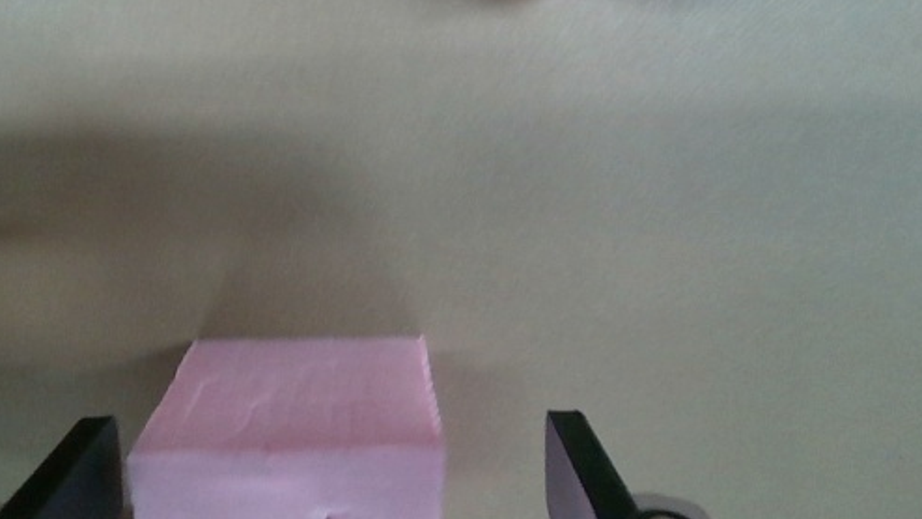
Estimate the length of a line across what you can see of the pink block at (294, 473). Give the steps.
Physical size ≈ 5.9 cm
Endpoints: (129, 473), (443, 473)
Apparent size = 443 − 129 = 314 px
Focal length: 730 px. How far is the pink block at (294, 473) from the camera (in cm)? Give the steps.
Distance from the camera = focal length × physical size ÷ apparent size = 730 × 5.9 ÷ 314 = 13.7 cm
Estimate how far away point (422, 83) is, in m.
0.19
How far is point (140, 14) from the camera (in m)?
0.18
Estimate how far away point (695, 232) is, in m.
0.20
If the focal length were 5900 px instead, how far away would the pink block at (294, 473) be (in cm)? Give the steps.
Distance from the camera = focal length × physical size ÷ apparent size = 5900 × 5.9 ÷ 314 = 110.9 cm
